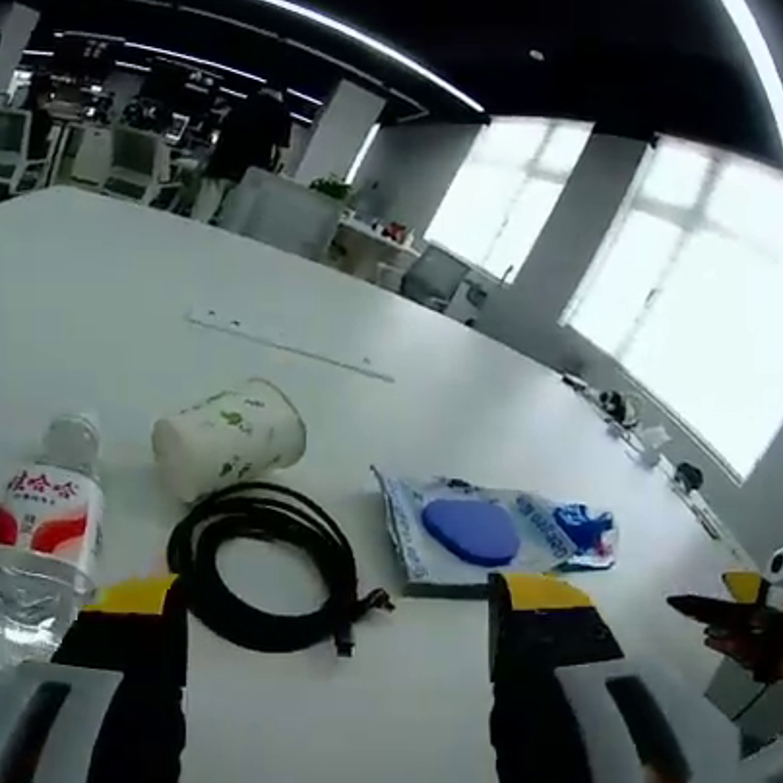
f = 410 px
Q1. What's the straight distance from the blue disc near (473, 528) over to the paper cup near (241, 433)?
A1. Roughly 0.216 m

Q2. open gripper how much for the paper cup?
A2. Roughly 0.053 m

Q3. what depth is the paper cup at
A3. Roughly 0.239 m

